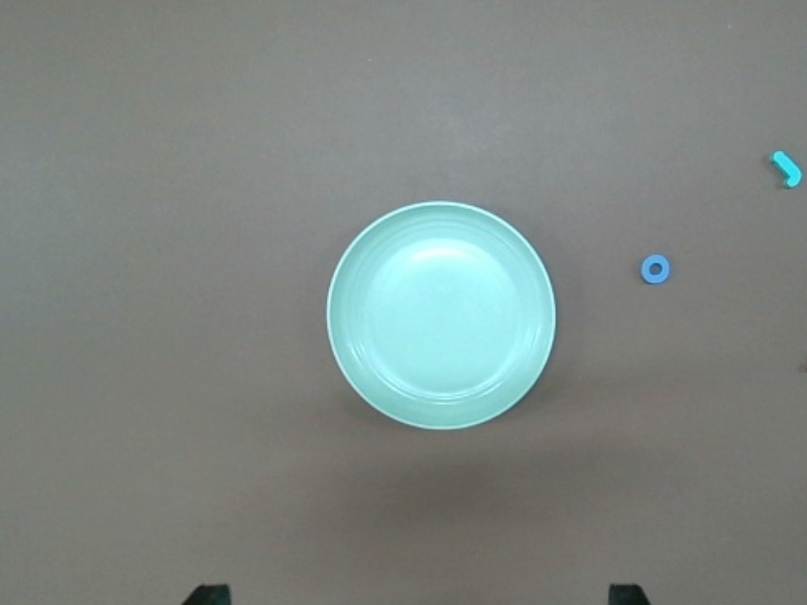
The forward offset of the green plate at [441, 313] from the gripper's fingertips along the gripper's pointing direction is 41.4 cm.
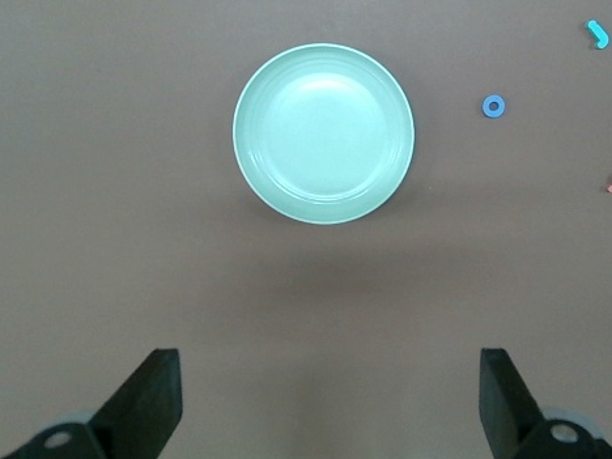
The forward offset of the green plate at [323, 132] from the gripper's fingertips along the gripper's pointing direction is 41.7 cm.
